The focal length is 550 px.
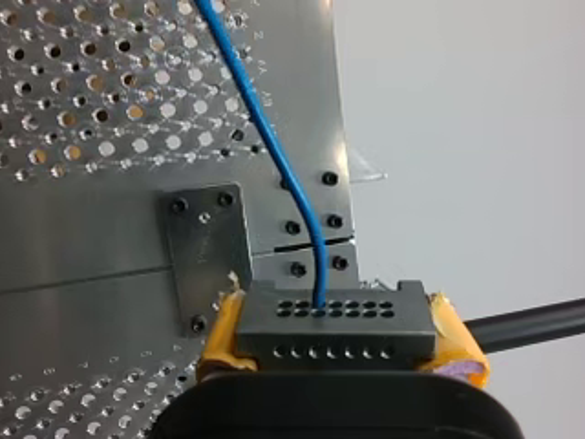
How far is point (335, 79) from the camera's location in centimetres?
37.0

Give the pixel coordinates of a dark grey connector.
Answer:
(335, 324)

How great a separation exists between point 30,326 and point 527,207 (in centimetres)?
37.3

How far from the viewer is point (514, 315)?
459mm

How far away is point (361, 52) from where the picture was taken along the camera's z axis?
15.52 inches

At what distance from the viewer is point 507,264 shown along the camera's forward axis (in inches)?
17.72

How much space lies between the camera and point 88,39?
0.342 m

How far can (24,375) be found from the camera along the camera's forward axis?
1.183ft

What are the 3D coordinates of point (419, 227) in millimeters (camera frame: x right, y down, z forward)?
(100, 6, 428)

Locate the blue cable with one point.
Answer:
(271, 138)

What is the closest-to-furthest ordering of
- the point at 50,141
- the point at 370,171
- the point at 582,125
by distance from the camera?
the point at 50,141 → the point at 370,171 → the point at 582,125

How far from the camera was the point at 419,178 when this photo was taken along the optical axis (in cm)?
41.9

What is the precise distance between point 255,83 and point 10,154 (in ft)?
0.503

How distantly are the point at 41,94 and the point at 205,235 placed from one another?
0.417 ft

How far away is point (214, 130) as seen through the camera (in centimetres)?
36.1

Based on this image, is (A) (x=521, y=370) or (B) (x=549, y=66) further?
(A) (x=521, y=370)

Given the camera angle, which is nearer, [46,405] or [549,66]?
[46,405]

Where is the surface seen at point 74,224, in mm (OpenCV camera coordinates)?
(-136, 3, 354)

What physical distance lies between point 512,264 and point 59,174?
1.144ft
